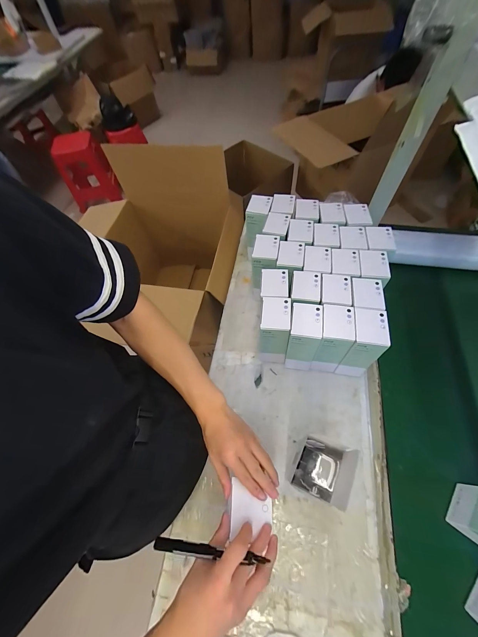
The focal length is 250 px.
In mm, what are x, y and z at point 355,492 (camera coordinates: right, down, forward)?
(246, 365, 525)

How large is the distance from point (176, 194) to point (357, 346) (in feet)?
2.938

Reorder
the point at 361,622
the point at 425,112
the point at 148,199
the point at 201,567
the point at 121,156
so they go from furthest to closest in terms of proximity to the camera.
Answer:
the point at 148,199, the point at 121,156, the point at 425,112, the point at 361,622, the point at 201,567

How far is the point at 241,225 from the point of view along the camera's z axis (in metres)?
1.019

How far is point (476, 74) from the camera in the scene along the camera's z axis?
0.414m

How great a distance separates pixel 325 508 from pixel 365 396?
26.1cm

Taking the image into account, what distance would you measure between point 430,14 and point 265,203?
43.1 cm

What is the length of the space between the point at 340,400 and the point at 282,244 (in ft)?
1.365

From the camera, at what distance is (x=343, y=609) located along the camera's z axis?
17.36 inches

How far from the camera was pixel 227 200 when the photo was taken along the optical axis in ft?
3.137

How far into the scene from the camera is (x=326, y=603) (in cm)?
44.7

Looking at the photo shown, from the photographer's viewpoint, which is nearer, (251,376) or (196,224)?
(251,376)

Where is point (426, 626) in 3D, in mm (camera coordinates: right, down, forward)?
(386, 635, 514)

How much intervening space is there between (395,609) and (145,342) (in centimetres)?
64.0

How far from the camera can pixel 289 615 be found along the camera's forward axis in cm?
44.4

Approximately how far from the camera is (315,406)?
2.008 feet

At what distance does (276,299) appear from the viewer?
55.3 cm

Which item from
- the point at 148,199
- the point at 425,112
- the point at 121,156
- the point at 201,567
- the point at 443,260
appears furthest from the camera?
the point at 148,199

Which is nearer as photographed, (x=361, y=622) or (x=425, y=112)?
(x=361, y=622)

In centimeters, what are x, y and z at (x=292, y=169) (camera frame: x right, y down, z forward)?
(32.1, -89.5, 149.4)

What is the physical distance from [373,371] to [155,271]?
1239mm

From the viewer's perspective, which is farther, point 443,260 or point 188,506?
point 443,260

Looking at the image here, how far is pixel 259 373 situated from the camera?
2.199ft
